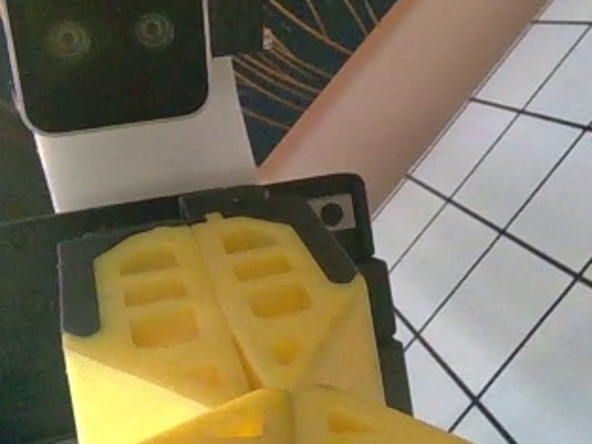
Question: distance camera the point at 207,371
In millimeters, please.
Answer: 108 millimeters

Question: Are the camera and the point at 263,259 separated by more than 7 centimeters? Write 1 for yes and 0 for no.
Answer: 1

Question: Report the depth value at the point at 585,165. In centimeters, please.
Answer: 53.4 centimeters

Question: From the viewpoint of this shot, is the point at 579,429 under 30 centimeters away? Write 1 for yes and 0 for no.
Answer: 0

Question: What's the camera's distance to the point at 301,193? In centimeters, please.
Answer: 19.3 centimeters

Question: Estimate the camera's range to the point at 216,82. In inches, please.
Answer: 6.9 inches

